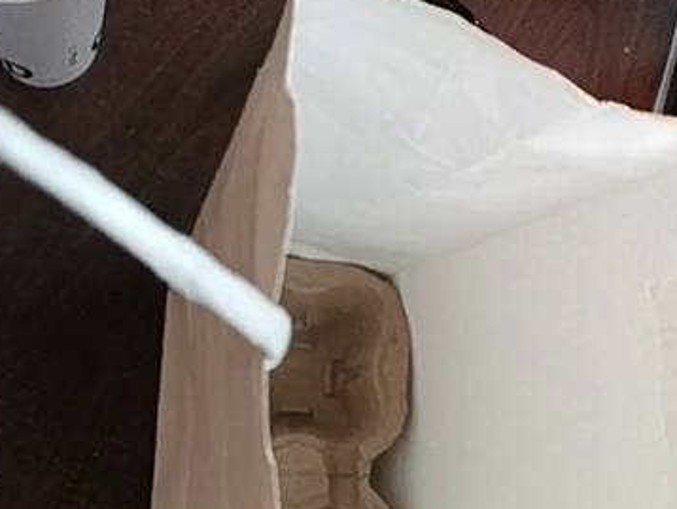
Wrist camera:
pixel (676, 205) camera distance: 0.158m
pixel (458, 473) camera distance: 0.258m
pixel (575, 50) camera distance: 0.492m
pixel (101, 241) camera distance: 0.339m
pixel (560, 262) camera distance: 0.209m
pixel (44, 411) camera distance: 0.308m
